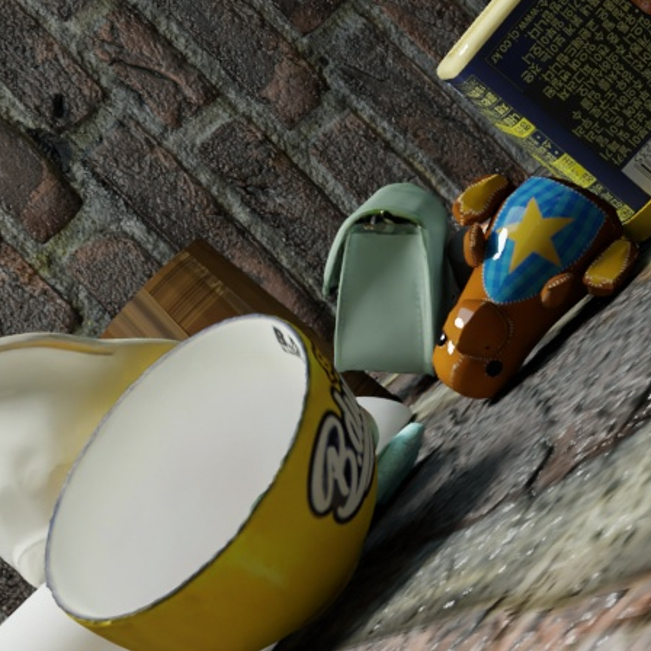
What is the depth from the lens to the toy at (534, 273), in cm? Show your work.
Edge pixels: (495, 174), (495, 397)
Real size parallel to the image plane ≈ 8.8 cm
Size in the image = 397 - 174 = 223 px
Focal length ≈ 1330 px
Depth = focal length · real size / size in the image = 1330 · 8.8 / 223 = 52.5 cm
